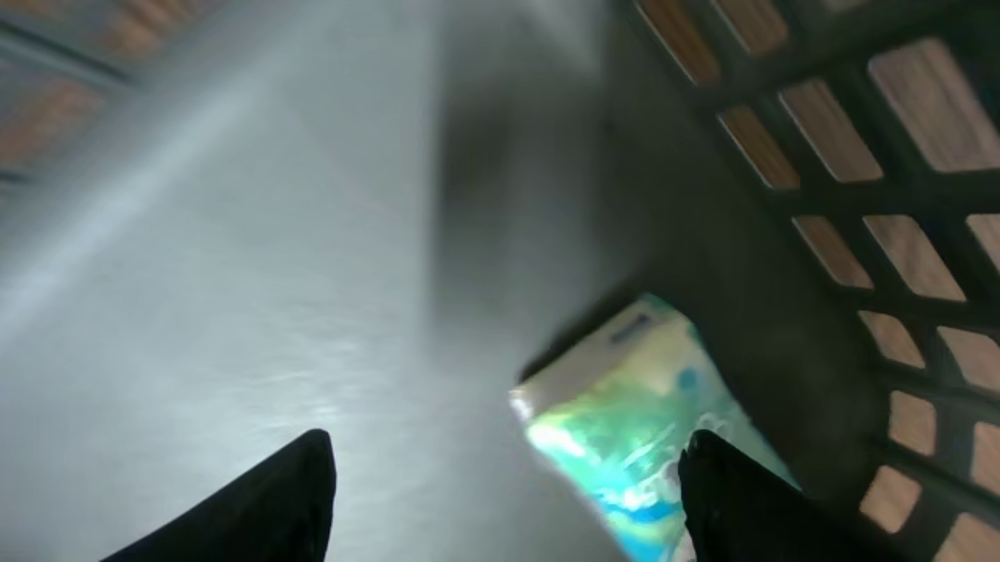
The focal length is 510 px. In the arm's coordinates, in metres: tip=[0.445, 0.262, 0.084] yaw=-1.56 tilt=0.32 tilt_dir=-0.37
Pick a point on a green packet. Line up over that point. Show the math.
Green packet: pixel (613, 406)
Where the gripper would land: (475, 358)
Offset right in the picture ≈ 0.036 m
Offset up in the picture ≈ -0.007 m
Picture right, in the arm's axes = (cos(yaw), sin(yaw)) = (cos(-1.56), sin(-1.56)) = (0.011, -1.000)
Picture up, in the arm's axes = (-sin(yaw), cos(yaw)) = (1.000, 0.011)
Move = offset right × picture right + offset up × picture up = 0.036 × (0.011, -1.000) + (-0.007) × (1.000, 0.011) = (-0.007, -0.036) m
New position = tip + move = (0.445, 0.262) + (-0.007, -0.036) = (0.438, 0.226) m
Length of the move = √((-0.007)² + (-0.036)²) = 0.037 m
Lined up before moving (within 0.02 m)? 0.037 ≥ 0.02, so no
